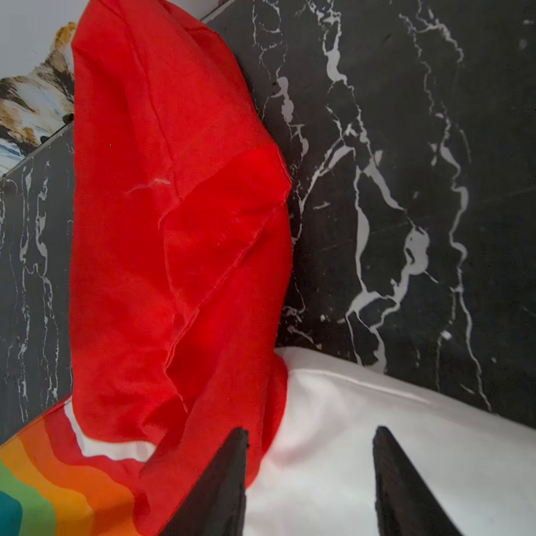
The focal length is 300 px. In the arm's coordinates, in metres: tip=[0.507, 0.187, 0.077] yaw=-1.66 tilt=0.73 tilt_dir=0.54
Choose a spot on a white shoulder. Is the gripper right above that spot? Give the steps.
White shoulder: at (358, 408)
Spot straight below the gripper: (362, 400)
Error right in the picture ≈ -0.002 m
Error up in the picture ≈ -0.003 m
Picture right, in the arm's axes = (cos(yaw), sin(yaw)) = (cos(-1.66), sin(-1.66)) = (-0.089, -0.996)
Picture up, in the arm's axes = (-sin(yaw), cos(yaw)) = (0.996, -0.089)
Move = error right × picture right + error up × picture up = -0.002 × (-0.089, -0.996) + (-0.003) × (0.996, -0.089) = (-0.003, 0.002) m
New position = tip + move = (0.507, 0.187) + (-0.003, 0.002) = (0.504, 0.189) m
Length of the move = √((-0.003)² + 0.002²) = 0.004 m
Lined up (within 0.02 m)? 0.004 < 0.02, so yes
